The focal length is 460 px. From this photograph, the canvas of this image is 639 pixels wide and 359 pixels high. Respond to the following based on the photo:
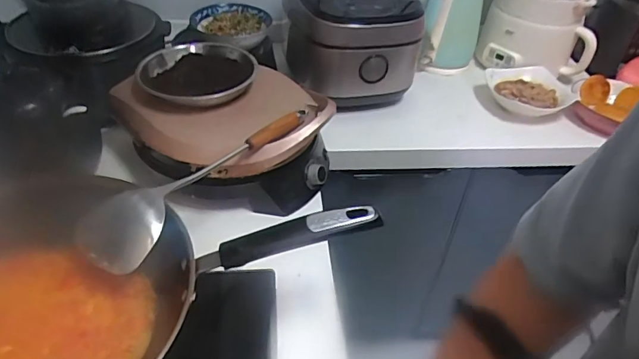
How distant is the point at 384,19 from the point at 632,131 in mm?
637

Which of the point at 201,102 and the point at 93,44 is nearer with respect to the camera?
the point at 201,102

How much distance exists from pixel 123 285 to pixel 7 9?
672mm

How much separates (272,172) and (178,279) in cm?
26.2

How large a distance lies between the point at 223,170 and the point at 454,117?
1.869ft

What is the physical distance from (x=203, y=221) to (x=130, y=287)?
211mm

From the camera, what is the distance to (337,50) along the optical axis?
33.44 inches

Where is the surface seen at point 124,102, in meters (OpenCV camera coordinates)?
(-0.309, -0.122, 0.732)

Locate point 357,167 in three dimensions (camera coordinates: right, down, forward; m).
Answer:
(0.075, -0.024, 0.911)

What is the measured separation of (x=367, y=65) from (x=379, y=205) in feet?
0.98

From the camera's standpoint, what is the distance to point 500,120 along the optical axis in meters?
1.00

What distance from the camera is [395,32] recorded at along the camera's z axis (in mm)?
848

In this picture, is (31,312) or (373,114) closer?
(31,312)

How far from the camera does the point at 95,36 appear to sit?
782 mm

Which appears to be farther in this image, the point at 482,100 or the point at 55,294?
the point at 482,100

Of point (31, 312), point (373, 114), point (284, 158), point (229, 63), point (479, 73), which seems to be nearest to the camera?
point (31, 312)

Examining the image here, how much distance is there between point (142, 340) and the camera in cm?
47.5

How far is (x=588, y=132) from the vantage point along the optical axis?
94.8 centimetres

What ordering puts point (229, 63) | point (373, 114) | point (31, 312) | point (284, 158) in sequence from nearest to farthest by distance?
point (31, 312) < point (284, 158) < point (229, 63) < point (373, 114)

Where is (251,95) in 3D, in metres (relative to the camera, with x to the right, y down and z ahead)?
(-0.107, -0.131, 0.725)

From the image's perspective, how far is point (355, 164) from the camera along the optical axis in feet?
2.97

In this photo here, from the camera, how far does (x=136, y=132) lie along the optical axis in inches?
27.26

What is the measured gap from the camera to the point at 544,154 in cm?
94.5
